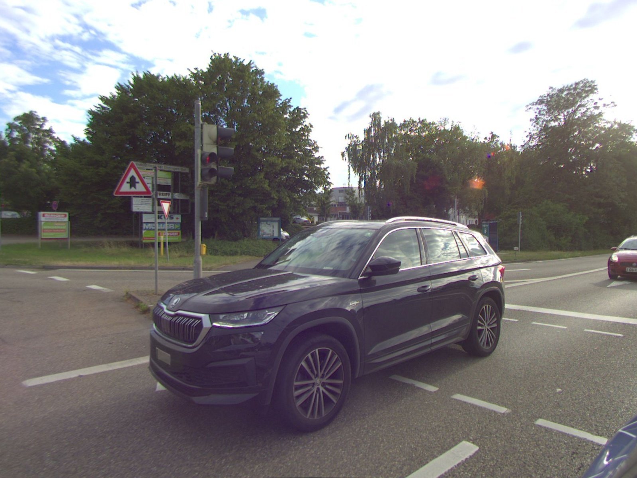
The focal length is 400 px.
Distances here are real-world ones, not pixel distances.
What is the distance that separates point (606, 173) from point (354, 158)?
2478 cm

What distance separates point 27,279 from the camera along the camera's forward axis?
1200 centimetres

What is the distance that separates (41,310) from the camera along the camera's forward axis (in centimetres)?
768

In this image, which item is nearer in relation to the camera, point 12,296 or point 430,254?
point 430,254

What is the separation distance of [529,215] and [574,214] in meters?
5.96

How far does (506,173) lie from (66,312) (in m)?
65.7

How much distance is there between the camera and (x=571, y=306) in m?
7.91

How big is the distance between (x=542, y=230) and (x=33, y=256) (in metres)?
35.9

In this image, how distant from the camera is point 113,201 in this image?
24.1 metres

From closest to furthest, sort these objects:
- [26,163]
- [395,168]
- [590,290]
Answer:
1. [590,290]
2. [26,163]
3. [395,168]

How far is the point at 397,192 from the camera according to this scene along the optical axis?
45257 mm

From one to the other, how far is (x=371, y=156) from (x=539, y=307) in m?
37.3

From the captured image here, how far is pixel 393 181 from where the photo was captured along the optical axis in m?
41.6

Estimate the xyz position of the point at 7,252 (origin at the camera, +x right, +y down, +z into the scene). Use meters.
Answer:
(-14.78, 0.63, 18.60)

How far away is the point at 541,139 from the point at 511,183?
80.3 feet

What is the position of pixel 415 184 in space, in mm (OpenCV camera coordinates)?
(11314, -6139, 46467)

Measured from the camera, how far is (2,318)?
7012 mm

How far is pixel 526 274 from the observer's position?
14299 mm

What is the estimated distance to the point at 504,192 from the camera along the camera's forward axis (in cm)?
6286

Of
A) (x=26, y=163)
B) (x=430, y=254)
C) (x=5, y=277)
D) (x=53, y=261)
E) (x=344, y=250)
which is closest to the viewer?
(x=430, y=254)

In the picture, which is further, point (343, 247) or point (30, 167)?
point (30, 167)

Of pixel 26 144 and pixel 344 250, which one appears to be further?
pixel 26 144

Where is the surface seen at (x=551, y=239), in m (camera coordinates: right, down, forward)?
(20.04, 0.08, 34.26)
